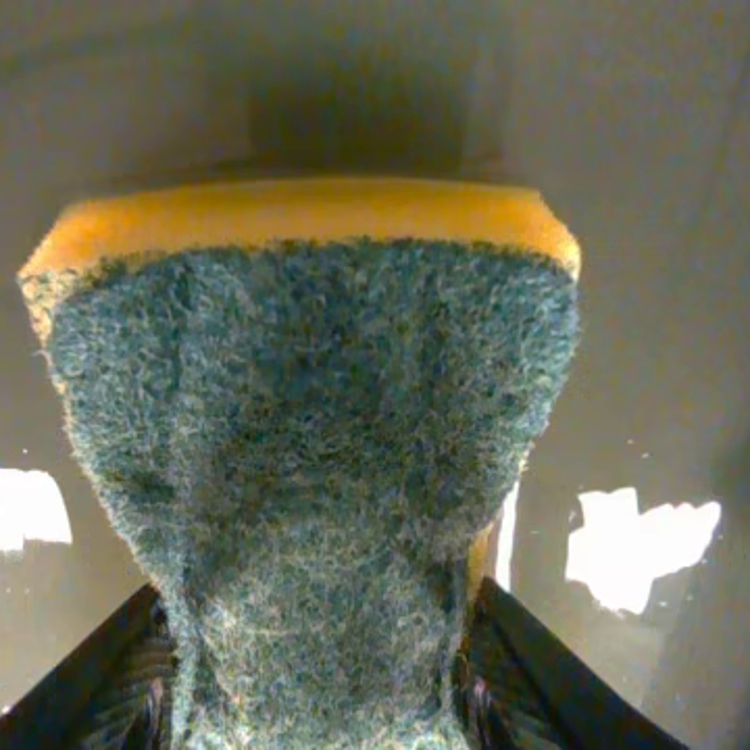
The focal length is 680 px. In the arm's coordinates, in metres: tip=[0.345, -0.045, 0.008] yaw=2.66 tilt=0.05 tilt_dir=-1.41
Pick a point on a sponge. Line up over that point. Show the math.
Sponge: at (307, 332)
Where the gripper would land: (317, 615)
Offset right in the picture ~ 0.000 m
Offset up in the picture ~ 0.047 m
Picture right, in the arm's axes = (cos(yaw), sin(yaw)) = (cos(2.66), sin(2.66)) = (-0.886, 0.463)
Picture up, in the arm's axes = (-sin(yaw), cos(yaw)) = (-0.463, -0.886)
Move = offset right * picture right + offset up * picture up = 0.000 * (-0.886, 0.463) + 0.047 * (-0.463, -0.886) = (-0.022, -0.042) m
Goal = tip + move = (0.345, -0.045) + (-0.022, -0.042) = (0.323, -0.087) m
Length of the move = sqrt((-0.022)**2 + (-0.042)**2) = 0.047 m
Lined up before the move (within 0.02 m)? 0.047 >= 0.02, so no
